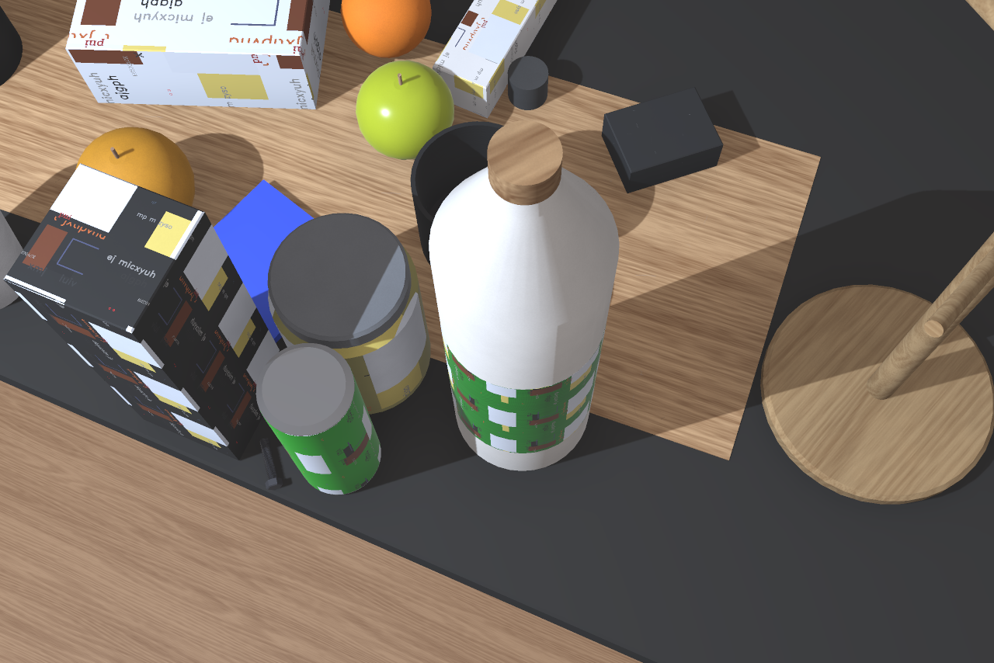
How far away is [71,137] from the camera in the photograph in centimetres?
81.0

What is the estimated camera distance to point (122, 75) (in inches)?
30.98

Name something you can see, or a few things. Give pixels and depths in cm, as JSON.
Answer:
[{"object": "box", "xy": [661, 140], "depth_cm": 76.6}, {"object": "bottle", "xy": [523, 298], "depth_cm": 48.1}]

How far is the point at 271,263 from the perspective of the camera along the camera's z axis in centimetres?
62.7

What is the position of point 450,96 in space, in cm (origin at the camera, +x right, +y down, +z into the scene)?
(-3.3, -16.3, 76.5)

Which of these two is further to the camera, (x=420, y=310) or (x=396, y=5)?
(x=396, y=5)

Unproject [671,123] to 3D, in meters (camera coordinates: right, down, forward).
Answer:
(0.122, -0.146, 0.771)

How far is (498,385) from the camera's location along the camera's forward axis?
56.4 cm

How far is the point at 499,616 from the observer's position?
1.456 meters

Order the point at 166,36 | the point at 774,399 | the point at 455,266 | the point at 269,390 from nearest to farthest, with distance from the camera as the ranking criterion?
the point at 455,266 < the point at 269,390 < the point at 774,399 < the point at 166,36

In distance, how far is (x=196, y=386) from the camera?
60.5cm

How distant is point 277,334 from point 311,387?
15.9cm

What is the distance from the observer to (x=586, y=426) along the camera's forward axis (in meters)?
0.718

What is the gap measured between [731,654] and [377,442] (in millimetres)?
251

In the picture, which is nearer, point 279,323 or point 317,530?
point 279,323

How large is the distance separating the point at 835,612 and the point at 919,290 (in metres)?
0.230

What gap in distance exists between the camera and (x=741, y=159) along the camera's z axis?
79.3cm

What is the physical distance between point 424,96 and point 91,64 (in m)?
0.240
